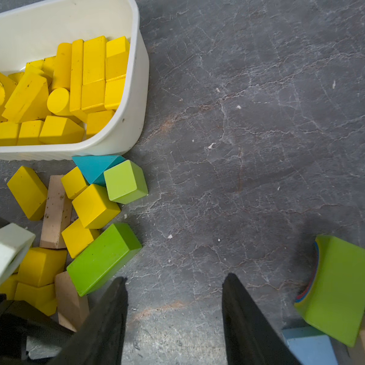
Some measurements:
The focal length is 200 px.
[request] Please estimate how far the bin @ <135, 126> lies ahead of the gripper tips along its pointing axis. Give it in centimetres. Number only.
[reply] 14.4
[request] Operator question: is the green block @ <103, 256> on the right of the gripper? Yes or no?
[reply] No.
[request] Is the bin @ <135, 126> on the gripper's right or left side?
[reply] left
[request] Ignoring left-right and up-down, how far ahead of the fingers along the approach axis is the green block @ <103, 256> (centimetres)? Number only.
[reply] 7.2
